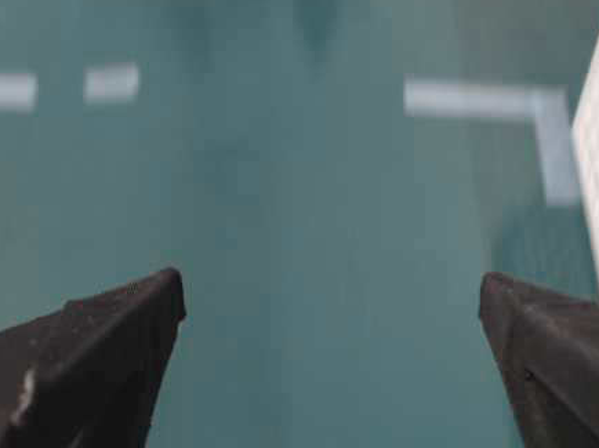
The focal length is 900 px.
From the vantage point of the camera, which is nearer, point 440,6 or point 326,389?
point 326,389

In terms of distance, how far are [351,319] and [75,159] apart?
0.16 m

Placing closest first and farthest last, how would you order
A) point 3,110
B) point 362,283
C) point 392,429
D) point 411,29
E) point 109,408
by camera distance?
point 109,408
point 392,429
point 362,283
point 3,110
point 411,29

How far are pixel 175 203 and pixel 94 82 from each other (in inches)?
3.63

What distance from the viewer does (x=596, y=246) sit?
427 millimetres

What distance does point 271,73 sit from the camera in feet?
1.61

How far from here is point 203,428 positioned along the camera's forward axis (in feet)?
1.21

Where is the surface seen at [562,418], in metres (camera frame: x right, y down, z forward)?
(0.038, 0.028, 0.127)

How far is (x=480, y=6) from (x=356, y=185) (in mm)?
157

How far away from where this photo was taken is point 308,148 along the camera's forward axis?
46.1 cm

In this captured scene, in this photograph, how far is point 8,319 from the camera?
0.40 m

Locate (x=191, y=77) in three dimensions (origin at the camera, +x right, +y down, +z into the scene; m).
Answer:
(-0.058, -0.078, 0.486)

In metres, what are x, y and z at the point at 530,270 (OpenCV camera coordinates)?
(0.110, 0.022, 0.423)

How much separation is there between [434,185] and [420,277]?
5.6 cm

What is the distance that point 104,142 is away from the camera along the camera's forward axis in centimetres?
45.7

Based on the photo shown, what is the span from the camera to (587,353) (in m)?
0.11

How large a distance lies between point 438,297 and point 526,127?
0.396ft

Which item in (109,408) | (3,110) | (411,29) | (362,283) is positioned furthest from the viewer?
(411,29)

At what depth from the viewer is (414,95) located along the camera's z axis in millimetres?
486

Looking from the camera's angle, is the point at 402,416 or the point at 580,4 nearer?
the point at 402,416

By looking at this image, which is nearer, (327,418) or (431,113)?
(327,418)

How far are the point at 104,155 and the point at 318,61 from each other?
0.13m

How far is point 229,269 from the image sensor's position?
16.38 inches
